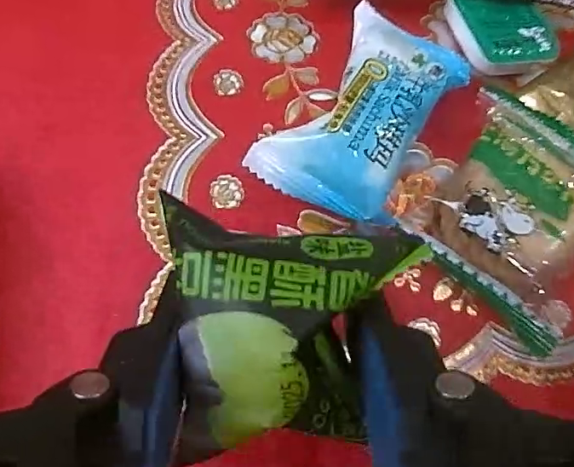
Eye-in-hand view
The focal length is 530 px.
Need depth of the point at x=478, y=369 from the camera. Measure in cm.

Roughly 15.3 cm

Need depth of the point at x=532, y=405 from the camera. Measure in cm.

Roughly 14.9 cm

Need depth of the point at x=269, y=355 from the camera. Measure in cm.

Roughly 9.0 cm

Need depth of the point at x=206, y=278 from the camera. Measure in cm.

Roughly 9.5 cm

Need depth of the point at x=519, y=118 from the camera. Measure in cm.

Roughly 14.9 cm

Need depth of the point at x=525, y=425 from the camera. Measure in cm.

Roughly 7.6 cm

